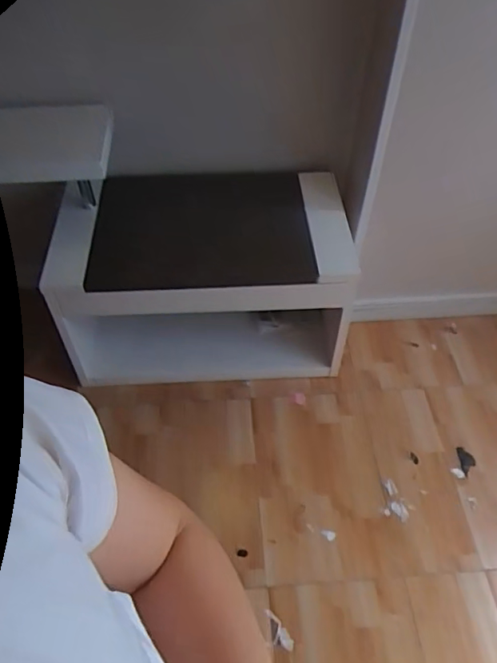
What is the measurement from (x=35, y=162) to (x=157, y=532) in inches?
46.24

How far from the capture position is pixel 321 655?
4.236ft

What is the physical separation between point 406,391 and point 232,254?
708mm

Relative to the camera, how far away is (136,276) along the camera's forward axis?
61.93 inches

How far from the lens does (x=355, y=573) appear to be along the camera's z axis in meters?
1.383

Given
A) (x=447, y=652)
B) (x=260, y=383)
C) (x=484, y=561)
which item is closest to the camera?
(x=447, y=652)

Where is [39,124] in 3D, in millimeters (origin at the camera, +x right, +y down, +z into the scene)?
(-520, -516, 1321)

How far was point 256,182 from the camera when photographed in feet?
5.105

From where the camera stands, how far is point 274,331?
70.01 inches

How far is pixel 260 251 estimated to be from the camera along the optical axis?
156.1cm

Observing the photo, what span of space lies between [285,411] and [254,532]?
0.367 metres

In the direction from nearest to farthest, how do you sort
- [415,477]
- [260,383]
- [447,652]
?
[447,652] → [415,477] → [260,383]

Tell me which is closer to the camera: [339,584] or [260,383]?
[339,584]

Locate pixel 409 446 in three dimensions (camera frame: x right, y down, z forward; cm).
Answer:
(48.0, 34.4, 158.3)

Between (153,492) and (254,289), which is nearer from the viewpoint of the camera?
(153,492)

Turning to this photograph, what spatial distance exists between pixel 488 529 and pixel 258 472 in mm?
644

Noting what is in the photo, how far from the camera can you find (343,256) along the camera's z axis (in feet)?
4.991

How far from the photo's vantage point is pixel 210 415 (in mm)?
1661

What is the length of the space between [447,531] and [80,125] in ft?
4.727

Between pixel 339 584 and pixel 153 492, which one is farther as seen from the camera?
pixel 339 584

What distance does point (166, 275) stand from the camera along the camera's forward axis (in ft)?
5.237

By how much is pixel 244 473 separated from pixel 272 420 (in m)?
0.184

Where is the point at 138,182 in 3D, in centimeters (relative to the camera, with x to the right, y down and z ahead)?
(-33.0, -44.8, 159.5)
